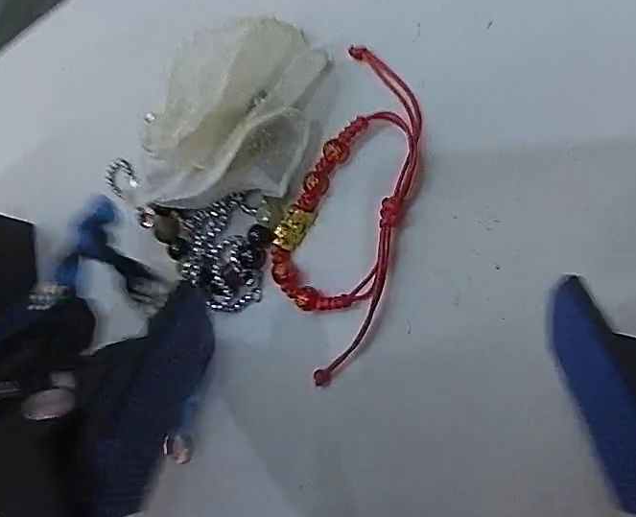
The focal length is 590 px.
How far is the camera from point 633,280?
0.436 feet

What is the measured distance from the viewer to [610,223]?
0.451 ft

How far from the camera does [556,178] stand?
0.146 m

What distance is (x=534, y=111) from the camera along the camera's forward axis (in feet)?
0.496

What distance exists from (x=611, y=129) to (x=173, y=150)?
12.7 centimetres

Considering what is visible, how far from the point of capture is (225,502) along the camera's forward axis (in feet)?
0.629

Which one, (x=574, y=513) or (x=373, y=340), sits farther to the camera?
(x=373, y=340)

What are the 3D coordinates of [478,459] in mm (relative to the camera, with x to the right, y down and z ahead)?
(41, 56, 150)

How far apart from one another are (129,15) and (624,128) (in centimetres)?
22.2

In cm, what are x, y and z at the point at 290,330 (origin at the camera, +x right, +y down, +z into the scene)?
(-0.9, 2.3, 18.6)

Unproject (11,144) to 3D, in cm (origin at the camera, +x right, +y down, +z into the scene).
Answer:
(-17.3, -5.5, 29.4)

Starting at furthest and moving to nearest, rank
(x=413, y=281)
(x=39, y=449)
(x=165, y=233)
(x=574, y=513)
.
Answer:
1. (x=165, y=233)
2. (x=413, y=281)
3. (x=574, y=513)
4. (x=39, y=449)

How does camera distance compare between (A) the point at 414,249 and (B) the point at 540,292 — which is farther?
(A) the point at 414,249

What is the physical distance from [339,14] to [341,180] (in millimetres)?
59

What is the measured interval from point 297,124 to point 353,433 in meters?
0.096

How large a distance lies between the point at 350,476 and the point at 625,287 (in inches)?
3.73

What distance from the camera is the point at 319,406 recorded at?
17.7cm

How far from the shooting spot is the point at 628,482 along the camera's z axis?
7.4cm

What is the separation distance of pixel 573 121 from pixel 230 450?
14.9cm

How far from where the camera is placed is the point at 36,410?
0.080 meters

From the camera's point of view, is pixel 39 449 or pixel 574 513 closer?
pixel 39 449

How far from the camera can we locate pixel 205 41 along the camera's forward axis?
0.184 metres

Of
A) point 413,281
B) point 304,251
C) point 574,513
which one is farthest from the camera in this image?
point 304,251
